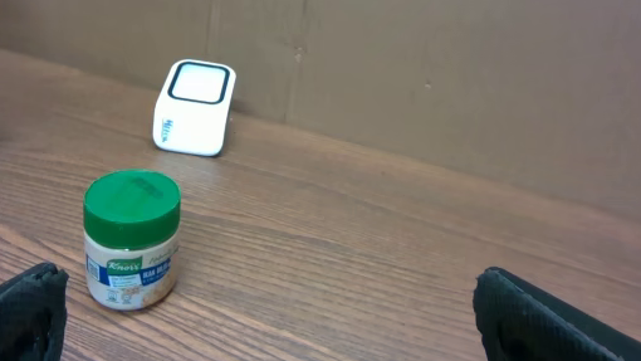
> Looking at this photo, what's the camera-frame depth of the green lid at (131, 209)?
0.267 m
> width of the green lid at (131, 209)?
0.059 m
